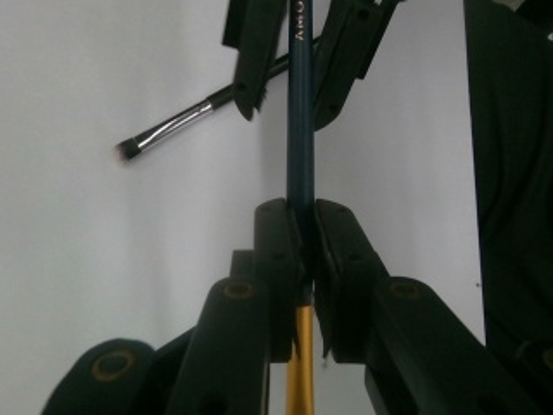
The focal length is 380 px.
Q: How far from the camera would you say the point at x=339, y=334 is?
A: 7.6 cm
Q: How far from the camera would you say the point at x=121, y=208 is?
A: 17.4 cm
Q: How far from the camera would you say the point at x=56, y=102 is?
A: 17.5 cm
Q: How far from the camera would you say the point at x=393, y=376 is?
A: 6.6 cm
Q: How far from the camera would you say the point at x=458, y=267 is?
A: 20.7 cm
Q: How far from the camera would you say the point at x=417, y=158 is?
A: 21.1 cm
